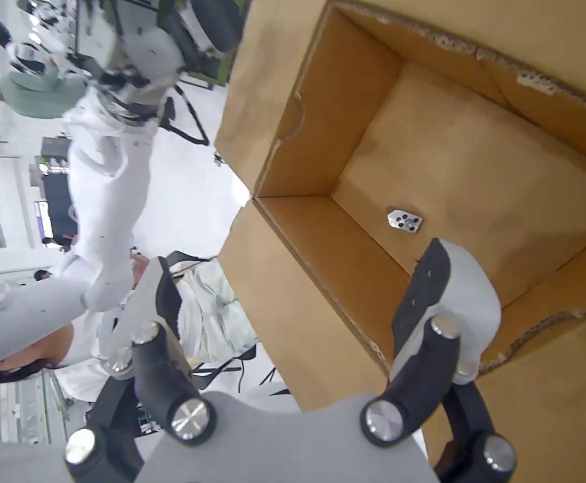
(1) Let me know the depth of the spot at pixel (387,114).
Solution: roughly 35.1 cm
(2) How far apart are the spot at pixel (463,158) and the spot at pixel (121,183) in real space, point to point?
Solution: roughly 45.4 cm
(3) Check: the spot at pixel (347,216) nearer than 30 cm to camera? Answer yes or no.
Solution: no
